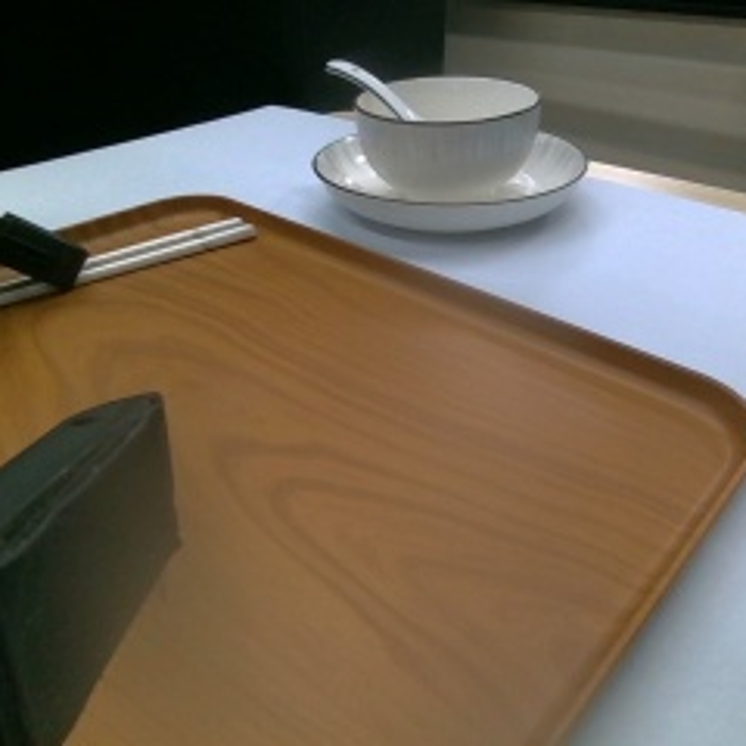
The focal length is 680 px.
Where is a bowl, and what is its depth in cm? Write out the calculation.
Position in the image: (449, 156)
Edge pixels: (359, 138), (533, 138)
Size in the image = 533 − 359 = 174 px
Real size ≈ 10.2 cm
Depth = focal length × real size / size in the image = 680 × 10.2 / 174 = 39.9 cm
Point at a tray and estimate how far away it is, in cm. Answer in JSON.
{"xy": [461, 474], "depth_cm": 23.5}
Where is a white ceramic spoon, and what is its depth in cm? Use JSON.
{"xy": [343, 69], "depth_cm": 43.4}
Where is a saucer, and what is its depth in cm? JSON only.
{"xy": [511, 197], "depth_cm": 42.3}
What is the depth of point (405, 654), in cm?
17.9
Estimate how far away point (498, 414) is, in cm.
26.2
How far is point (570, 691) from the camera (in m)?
0.17
